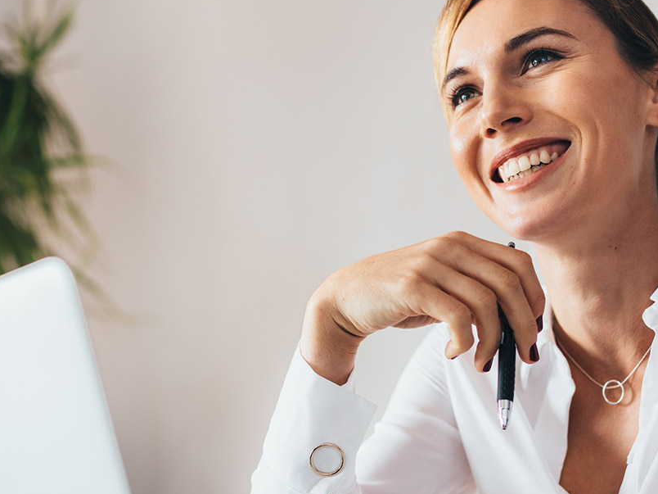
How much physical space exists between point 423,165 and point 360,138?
230 mm

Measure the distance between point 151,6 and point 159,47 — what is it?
0.16 m

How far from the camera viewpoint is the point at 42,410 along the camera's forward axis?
58 cm

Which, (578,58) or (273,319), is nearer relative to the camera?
(578,58)

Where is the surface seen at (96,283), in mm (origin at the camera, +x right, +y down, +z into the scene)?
(-798, 128, 2792)

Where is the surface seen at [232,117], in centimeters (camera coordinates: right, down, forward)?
(-31, -42, 263)

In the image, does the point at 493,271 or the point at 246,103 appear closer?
the point at 493,271

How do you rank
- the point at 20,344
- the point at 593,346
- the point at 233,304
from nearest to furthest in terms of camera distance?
the point at 20,344, the point at 593,346, the point at 233,304

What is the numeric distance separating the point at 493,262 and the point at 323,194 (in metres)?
1.75

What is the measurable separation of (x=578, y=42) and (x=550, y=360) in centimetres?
37

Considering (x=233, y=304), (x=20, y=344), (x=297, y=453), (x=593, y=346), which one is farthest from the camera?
(x=233, y=304)

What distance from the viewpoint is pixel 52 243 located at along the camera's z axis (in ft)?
9.21

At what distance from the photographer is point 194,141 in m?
2.69

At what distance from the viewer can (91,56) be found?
2953mm

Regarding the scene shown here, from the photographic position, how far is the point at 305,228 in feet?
8.04

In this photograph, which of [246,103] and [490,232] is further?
[246,103]

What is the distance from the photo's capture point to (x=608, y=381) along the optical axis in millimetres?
943

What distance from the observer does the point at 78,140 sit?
261 centimetres

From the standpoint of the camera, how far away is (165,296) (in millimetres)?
2695

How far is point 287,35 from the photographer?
2574mm

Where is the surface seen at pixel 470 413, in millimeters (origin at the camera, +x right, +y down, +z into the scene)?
(169, 198, 943)

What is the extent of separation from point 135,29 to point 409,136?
117 centimetres

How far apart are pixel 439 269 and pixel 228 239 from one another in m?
1.94
